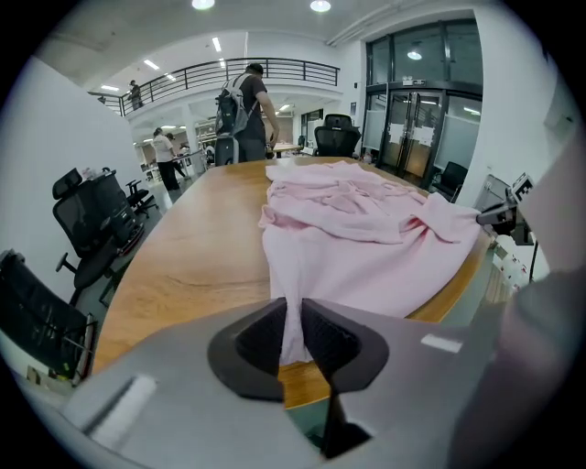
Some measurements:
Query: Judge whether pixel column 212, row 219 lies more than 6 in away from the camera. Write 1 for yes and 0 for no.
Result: 1
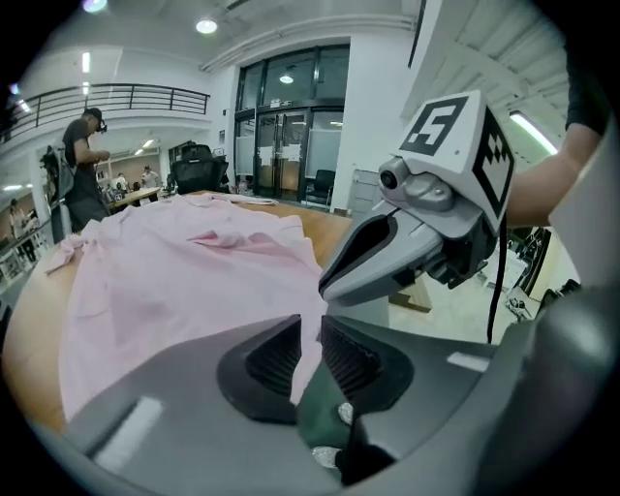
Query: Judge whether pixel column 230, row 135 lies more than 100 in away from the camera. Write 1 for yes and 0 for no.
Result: 1
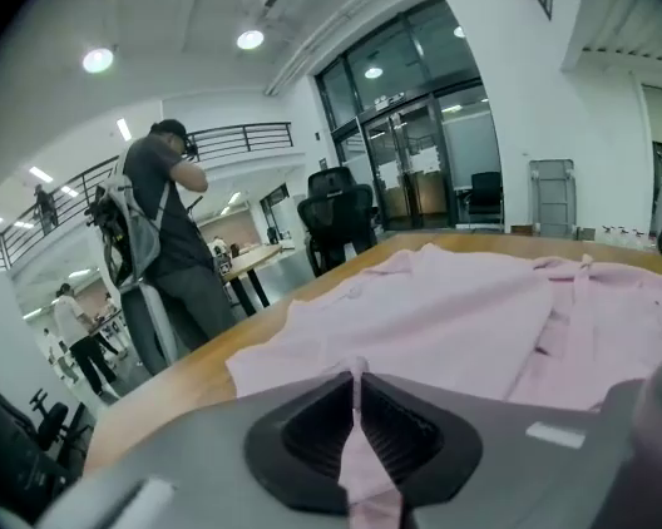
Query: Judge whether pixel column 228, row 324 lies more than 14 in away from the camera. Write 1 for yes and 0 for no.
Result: 1
